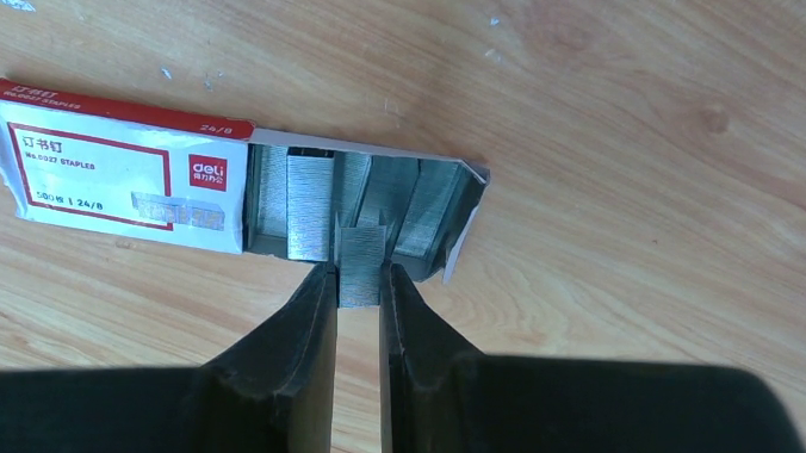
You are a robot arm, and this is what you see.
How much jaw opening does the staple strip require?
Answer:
1.2 centimetres
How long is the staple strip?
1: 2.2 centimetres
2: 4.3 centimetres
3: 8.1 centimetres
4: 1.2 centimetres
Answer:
1
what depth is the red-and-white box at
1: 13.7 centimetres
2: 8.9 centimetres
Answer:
1
